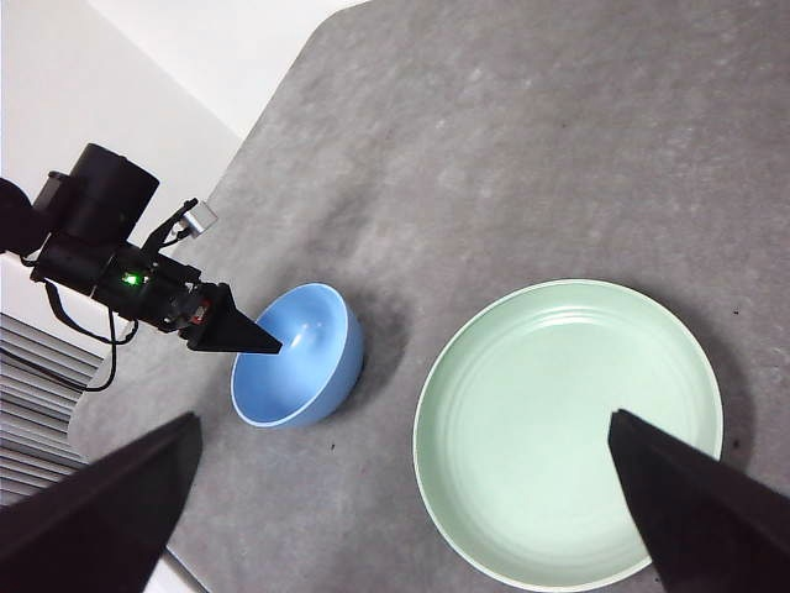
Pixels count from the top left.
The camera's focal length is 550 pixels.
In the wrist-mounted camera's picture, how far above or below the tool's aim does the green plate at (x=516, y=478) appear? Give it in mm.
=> 173 down
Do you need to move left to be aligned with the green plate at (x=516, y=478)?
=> no
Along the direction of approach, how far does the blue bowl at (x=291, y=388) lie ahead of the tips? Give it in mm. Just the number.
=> 347
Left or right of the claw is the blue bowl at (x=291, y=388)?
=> left
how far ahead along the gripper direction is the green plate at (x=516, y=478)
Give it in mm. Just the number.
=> 193
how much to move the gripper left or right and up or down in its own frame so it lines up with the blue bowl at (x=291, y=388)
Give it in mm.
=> 105 left, 196 down
